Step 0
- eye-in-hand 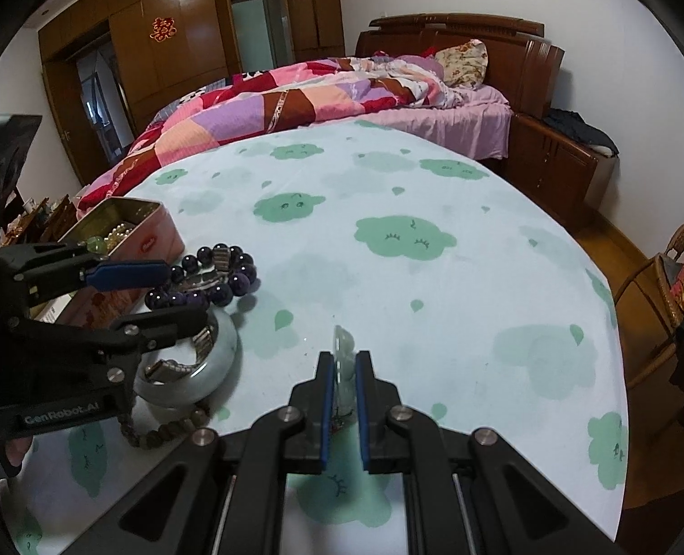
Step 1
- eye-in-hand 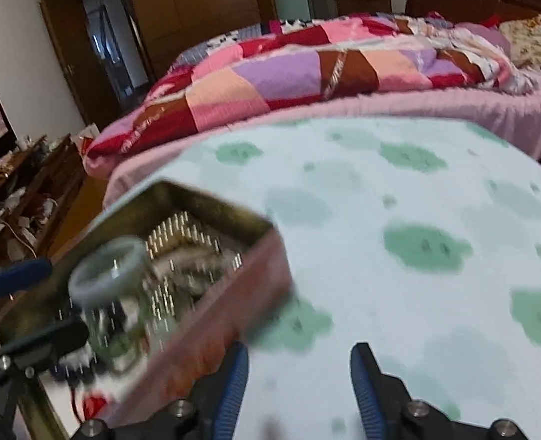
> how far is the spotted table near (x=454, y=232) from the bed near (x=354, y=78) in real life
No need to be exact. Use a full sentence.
The distance from the bed near (x=354, y=78) to the spotted table near (x=454, y=232) is 78 cm.
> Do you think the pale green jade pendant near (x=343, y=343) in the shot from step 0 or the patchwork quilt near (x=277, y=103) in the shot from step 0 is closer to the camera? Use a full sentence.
For the pale green jade pendant near (x=343, y=343) in the shot from step 0 versus the patchwork quilt near (x=277, y=103) in the shot from step 0, closer to the camera is the pale green jade pendant.
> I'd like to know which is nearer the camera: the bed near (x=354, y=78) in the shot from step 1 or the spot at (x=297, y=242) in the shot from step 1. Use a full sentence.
Depth-wise, of the bed near (x=354, y=78) in the shot from step 1 and the spot at (x=297, y=242) in the shot from step 1, the nearer is the spot at (x=297, y=242) in the shot from step 1.
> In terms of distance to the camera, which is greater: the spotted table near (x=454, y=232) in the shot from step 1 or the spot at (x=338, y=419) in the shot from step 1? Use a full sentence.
Comparing the spotted table near (x=454, y=232) in the shot from step 1 with the spot at (x=338, y=419) in the shot from step 1, the object at greater depth is the spotted table near (x=454, y=232) in the shot from step 1.
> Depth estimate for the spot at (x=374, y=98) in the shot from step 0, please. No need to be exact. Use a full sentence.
The camera is separated from the spot at (x=374, y=98) in the shot from step 0 by 95 cm.
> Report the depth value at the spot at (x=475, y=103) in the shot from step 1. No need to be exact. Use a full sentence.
The spot at (x=475, y=103) in the shot from step 1 lies at roughly 81 cm from the camera.
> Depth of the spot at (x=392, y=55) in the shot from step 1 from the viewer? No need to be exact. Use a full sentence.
From where the picture was taken, the spot at (x=392, y=55) in the shot from step 1 is about 89 cm away.
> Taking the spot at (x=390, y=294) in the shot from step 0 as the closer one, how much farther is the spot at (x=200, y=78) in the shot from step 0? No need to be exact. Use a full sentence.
Relative to the spot at (x=390, y=294) in the shot from step 0, the spot at (x=200, y=78) in the shot from step 0 is further back by 203 cm.
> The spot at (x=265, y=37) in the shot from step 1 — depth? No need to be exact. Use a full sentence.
From the lens, the spot at (x=265, y=37) in the shot from step 1 is about 107 cm away.
